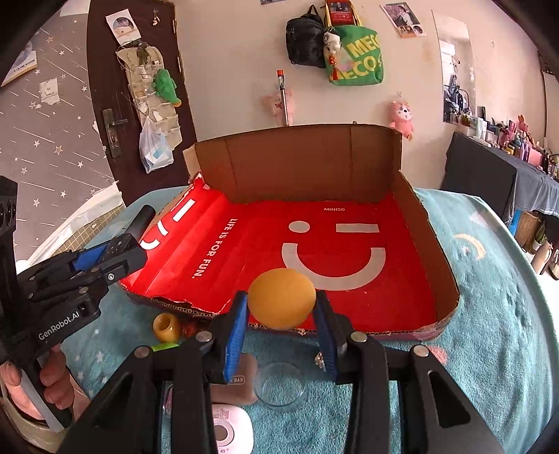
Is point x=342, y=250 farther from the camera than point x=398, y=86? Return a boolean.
false
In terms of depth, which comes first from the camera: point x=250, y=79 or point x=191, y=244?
point x=191, y=244
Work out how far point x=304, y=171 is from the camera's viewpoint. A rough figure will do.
34 cm
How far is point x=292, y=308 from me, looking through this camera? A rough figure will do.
11 cm
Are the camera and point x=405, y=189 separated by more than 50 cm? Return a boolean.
false
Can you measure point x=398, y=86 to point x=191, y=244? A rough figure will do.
140 cm
